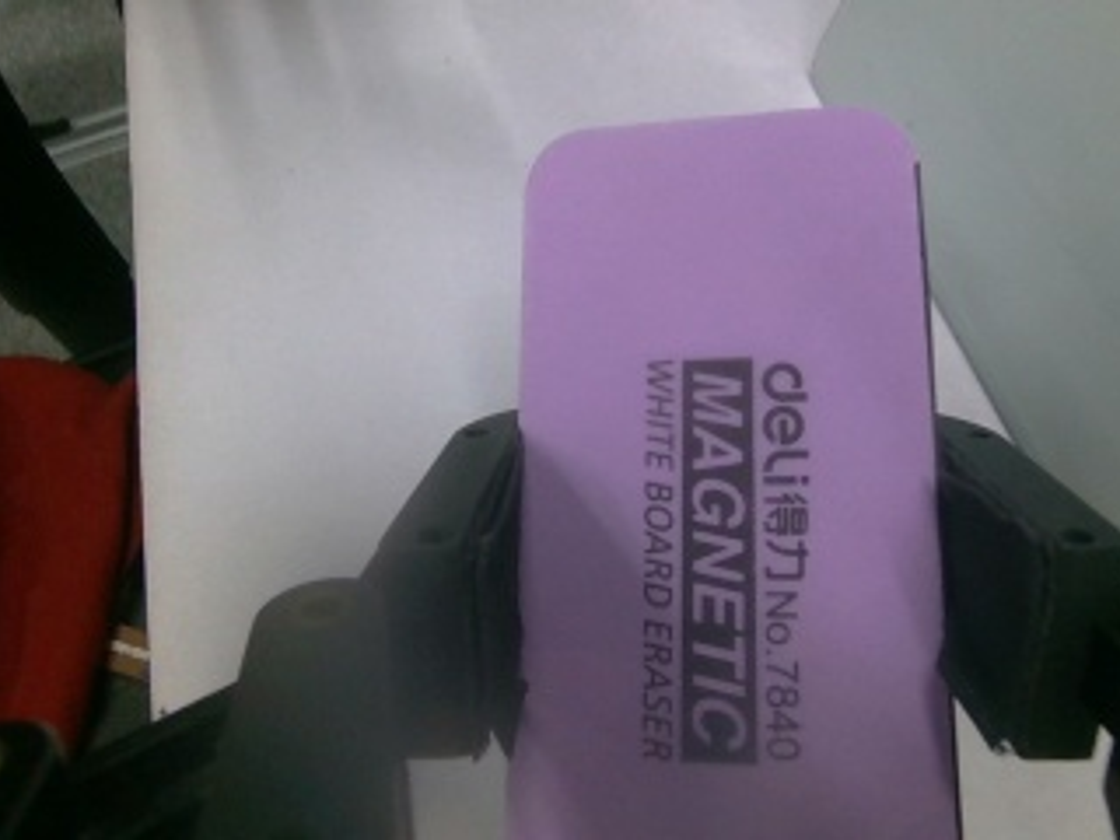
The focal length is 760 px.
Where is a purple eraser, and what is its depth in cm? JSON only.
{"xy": [736, 715], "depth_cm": 7.4}
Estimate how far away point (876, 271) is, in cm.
8.1
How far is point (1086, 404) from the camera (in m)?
0.14
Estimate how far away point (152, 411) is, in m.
0.18
